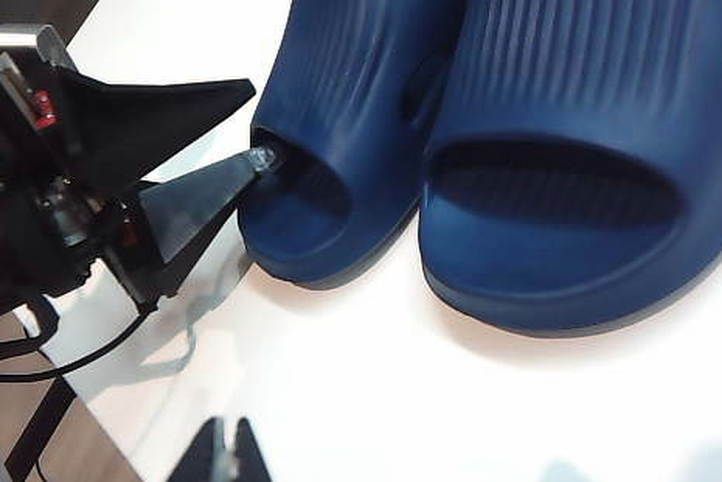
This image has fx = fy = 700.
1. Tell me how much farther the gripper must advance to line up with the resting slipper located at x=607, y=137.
Roughly 12.5 cm ahead of the tips.
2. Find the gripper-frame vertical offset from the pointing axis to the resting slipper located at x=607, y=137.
Go 2.4 cm down.
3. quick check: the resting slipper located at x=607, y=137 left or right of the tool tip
It's right for the resting slipper located at x=607, y=137.
